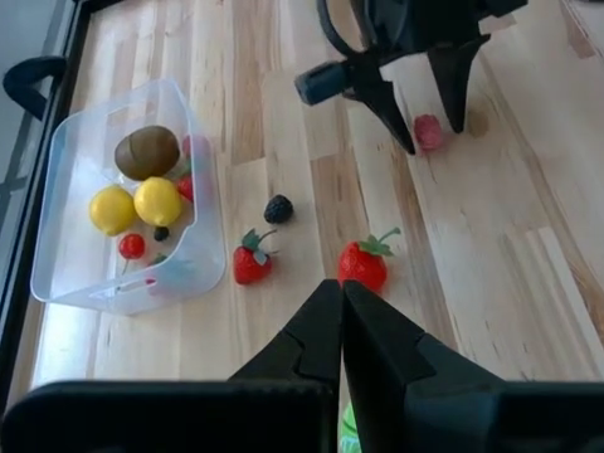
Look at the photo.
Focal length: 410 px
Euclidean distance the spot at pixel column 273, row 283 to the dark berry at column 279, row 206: 7 cm
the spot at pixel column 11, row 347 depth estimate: 38 cm
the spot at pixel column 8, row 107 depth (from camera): 234 cm
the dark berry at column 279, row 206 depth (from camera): 35 cm
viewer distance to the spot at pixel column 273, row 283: 34 cm
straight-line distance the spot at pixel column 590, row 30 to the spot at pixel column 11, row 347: 60 cm
